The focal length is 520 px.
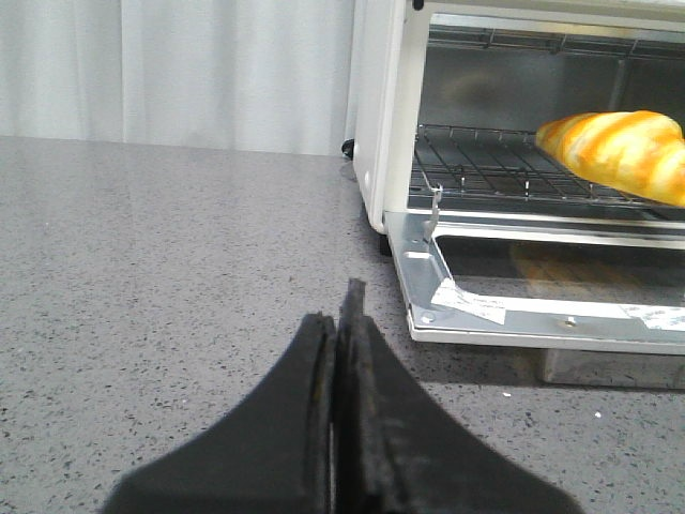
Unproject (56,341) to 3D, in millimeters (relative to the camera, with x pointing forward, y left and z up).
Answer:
(288, 156, -59)

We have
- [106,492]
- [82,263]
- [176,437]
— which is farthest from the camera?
[82,263]

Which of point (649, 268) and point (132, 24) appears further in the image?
point (132, 24)

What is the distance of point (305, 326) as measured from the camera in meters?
0.115

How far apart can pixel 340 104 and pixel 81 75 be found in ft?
1.163

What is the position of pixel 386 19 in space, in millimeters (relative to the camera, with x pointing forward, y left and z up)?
(371, -31, 150)

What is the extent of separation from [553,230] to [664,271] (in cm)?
12.0

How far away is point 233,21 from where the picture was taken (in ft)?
2.314

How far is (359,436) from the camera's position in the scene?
7.9cm

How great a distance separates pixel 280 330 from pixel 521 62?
0.433 metres

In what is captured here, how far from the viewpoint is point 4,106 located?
2.397 feet

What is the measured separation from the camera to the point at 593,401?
0.890ft

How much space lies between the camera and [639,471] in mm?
227

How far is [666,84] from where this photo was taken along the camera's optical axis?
1.917 ft

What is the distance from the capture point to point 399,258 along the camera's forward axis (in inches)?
12.96

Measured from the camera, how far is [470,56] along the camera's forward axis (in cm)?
57.9

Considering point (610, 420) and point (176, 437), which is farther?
point (610, 420)

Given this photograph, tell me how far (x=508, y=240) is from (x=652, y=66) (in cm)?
35.2

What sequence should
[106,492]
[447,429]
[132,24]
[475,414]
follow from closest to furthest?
[447,429] < [106,492] < [475,414] < [132,24]

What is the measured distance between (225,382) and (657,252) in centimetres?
37.5

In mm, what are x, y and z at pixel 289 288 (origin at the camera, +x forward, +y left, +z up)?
(367, 38, -39)

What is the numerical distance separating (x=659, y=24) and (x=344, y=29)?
1.423ft

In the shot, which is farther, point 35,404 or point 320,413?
point 35,404
